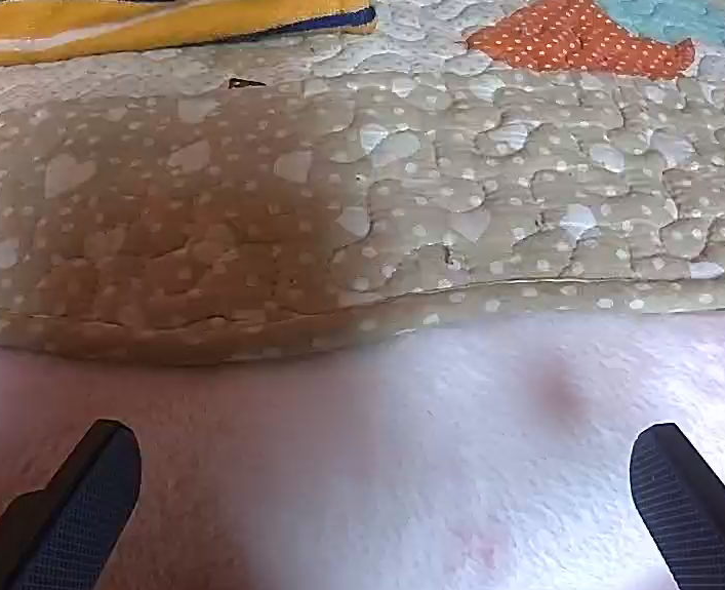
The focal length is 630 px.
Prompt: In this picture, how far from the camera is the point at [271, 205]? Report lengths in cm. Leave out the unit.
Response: 16.6

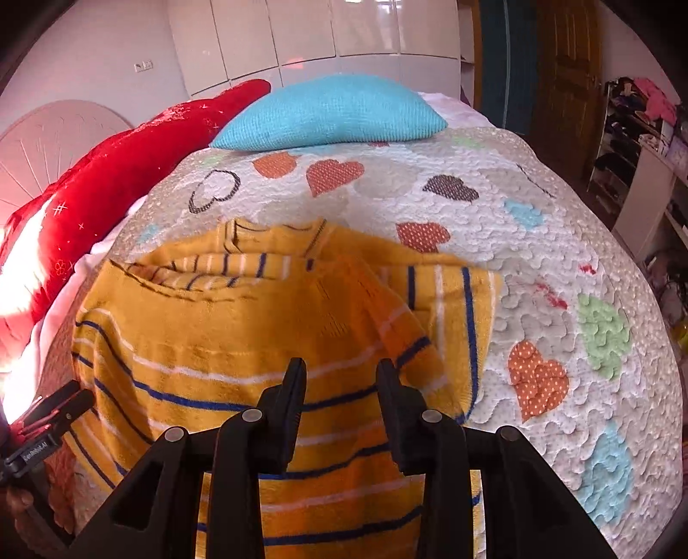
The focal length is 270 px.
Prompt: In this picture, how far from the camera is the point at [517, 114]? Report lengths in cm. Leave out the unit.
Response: 187.9

